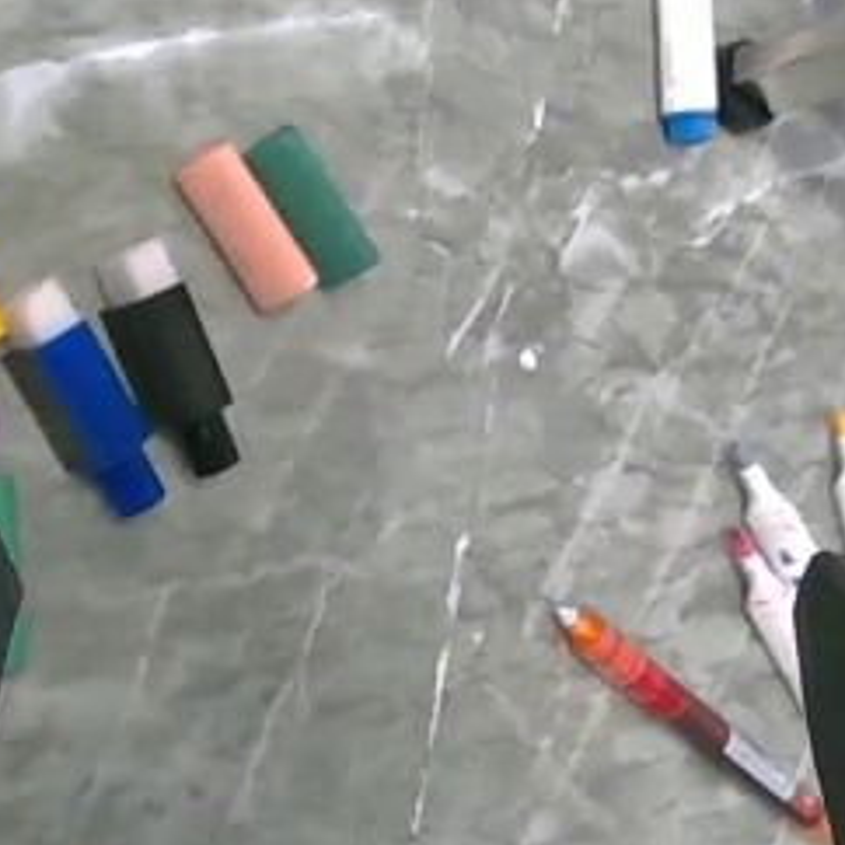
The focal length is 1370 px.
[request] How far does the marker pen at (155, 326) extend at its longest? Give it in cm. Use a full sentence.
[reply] The actual length of the marker pen at (155, 326) is close to 4.1 cm.
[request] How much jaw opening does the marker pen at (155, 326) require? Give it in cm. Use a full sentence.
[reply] The true width of the marker pen at (155, 326) is 1.5 cm.
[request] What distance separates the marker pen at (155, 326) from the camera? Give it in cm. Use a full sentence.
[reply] Relative to the camera, the marker pen at (155, 326) sits at a depth of 22.8 cm.
